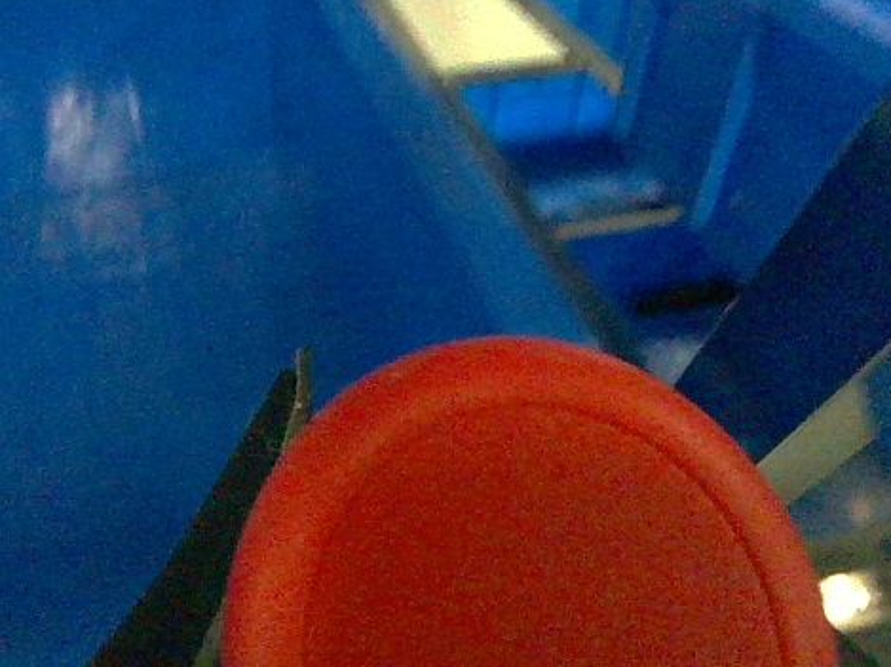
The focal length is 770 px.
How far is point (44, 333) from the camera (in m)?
0.410
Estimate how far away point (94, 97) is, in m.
0.460
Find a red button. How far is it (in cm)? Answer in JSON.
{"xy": [525, 515], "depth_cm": 6.4}
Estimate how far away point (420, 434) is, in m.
0.067
